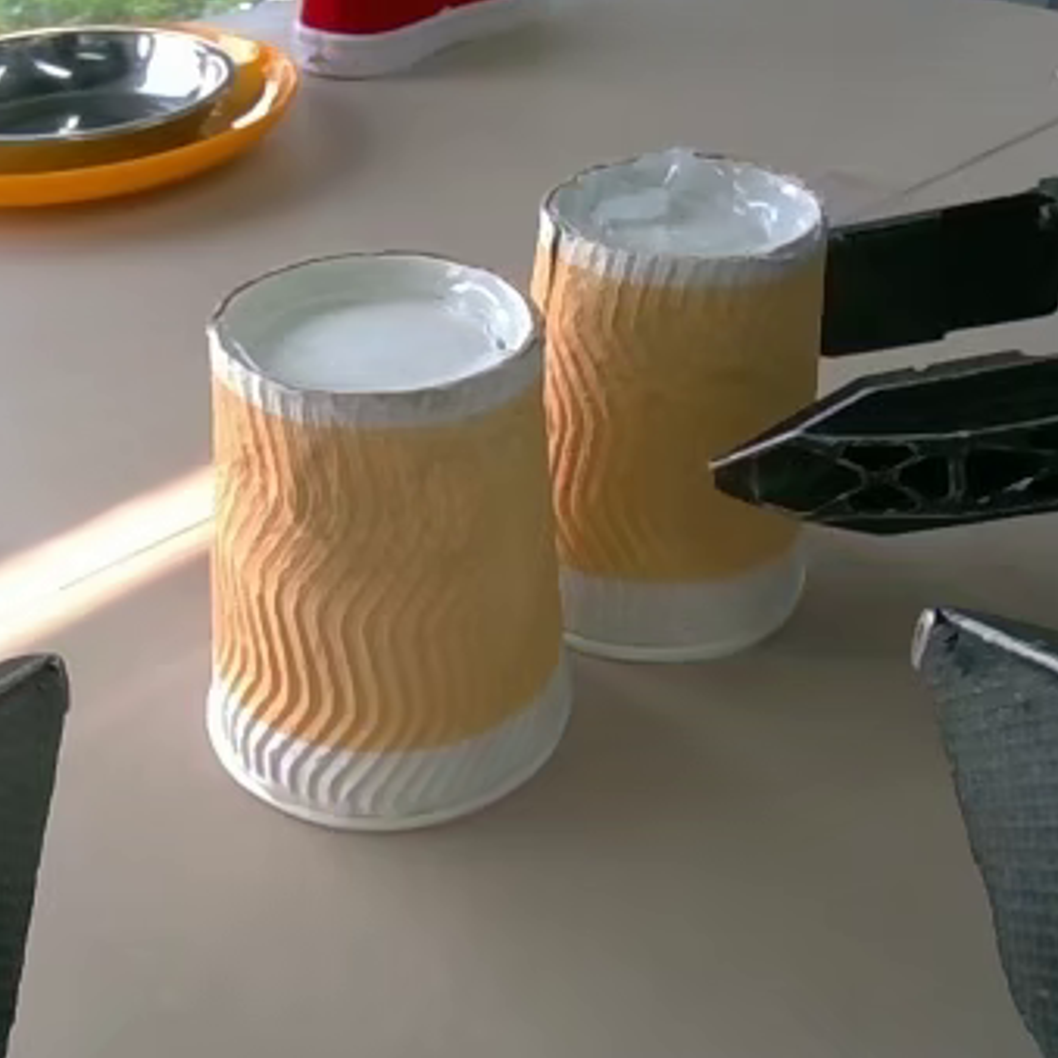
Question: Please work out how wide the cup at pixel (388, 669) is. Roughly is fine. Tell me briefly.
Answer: Close to 6 centimeters.

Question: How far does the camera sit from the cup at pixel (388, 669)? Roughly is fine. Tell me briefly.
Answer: About 22 centimeters.

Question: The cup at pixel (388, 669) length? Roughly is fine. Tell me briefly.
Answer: 11 centimeters, roughly.

